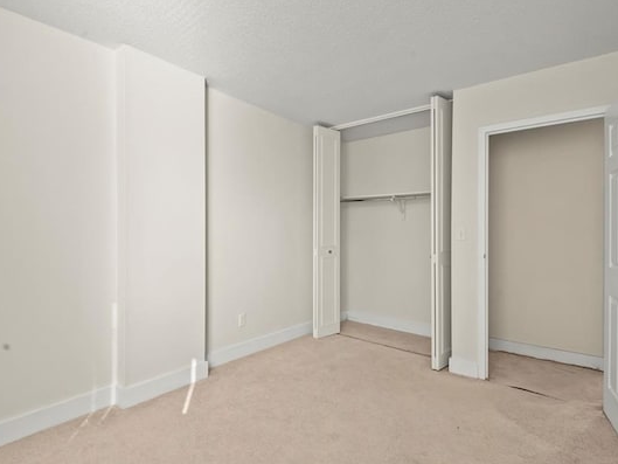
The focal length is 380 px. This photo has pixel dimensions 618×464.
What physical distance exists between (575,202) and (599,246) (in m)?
0.42

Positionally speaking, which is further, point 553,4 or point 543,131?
point 543,131

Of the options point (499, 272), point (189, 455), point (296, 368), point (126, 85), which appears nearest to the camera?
point (189, 455)

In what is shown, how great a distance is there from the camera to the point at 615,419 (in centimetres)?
233

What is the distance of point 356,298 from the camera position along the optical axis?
199 inches

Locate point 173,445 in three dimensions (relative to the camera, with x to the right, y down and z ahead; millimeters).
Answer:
(-754, 1184, 2020)

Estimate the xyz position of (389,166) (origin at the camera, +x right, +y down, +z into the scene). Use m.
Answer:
(0.98, -0.81, 4.73)

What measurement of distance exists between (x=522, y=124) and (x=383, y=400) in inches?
91.6

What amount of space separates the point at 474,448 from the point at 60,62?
3.34 metres

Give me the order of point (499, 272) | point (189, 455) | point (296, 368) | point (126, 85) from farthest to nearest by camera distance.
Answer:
point (499, 272)
point (296, 368)
point (126, 85)
point (189, 455)

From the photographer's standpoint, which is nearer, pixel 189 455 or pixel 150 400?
pixel 189 455

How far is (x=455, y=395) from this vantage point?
2795 mm

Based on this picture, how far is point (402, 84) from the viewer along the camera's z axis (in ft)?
10.5

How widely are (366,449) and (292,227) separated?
2.52 m

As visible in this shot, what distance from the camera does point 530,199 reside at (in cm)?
377

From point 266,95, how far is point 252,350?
2.42 metres

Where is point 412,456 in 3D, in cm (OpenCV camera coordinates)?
(55, 119, 202)

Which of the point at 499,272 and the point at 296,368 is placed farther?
the point at 499,272

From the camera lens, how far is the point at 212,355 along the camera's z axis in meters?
3.26

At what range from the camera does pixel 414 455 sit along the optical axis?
2032 mm

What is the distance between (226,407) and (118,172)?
1758mm

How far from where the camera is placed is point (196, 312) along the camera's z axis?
9.67ft

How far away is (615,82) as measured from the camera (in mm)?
2730
